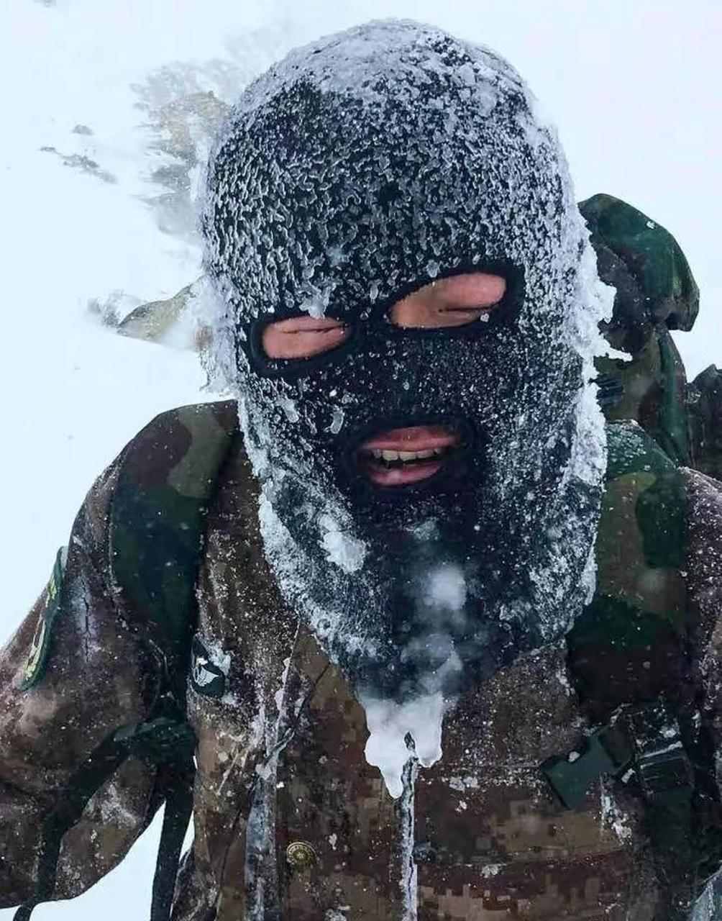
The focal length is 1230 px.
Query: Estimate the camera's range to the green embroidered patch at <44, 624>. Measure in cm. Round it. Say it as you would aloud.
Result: Sixty-four centimetres
